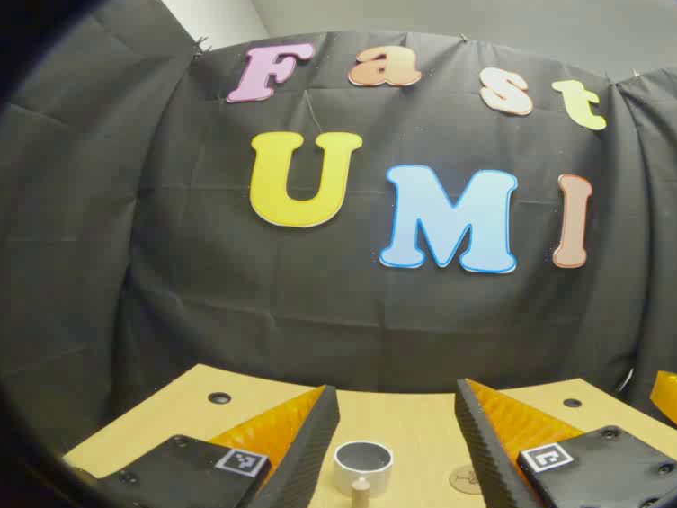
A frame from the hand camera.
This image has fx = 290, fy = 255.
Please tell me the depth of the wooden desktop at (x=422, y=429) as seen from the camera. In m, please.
It's about 0.502 metres away.
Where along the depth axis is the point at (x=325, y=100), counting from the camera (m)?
The point at (x=325, y=100) sits about 0.807 metres away.
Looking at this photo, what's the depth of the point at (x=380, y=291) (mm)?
Roughly 752 millimetres.
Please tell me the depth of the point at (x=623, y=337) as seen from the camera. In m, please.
About 0.577 metres.
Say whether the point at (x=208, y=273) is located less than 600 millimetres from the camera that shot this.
no
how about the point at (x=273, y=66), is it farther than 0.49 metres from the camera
yes
